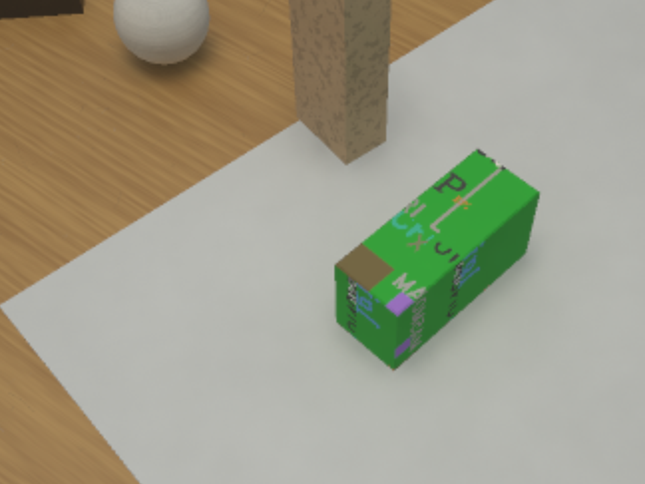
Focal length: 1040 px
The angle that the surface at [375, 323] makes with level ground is 90°.
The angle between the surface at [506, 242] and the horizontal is 90°.
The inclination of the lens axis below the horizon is 53°.
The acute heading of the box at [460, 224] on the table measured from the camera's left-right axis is 44°.
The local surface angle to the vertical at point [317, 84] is 0°.
